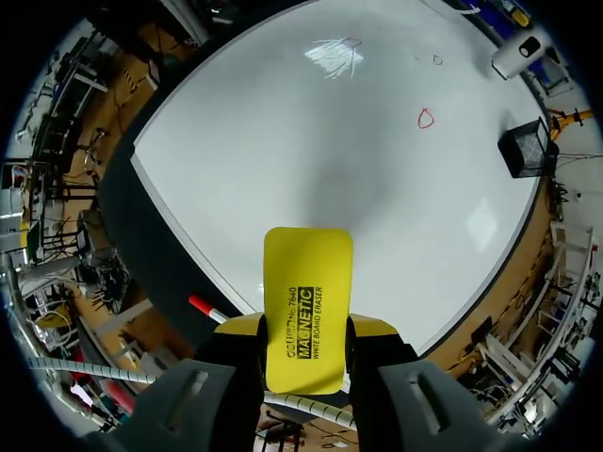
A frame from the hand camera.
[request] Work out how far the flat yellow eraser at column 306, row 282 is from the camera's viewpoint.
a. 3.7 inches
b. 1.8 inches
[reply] a
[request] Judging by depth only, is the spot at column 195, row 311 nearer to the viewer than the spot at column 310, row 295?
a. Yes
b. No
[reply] b
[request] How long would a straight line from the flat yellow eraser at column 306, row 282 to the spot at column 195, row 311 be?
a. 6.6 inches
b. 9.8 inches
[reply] b
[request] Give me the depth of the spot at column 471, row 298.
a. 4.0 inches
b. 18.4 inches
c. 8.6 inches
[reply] c
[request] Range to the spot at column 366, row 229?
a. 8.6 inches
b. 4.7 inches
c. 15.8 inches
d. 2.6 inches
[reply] a
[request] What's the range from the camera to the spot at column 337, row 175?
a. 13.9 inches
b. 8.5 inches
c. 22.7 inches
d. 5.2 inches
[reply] b
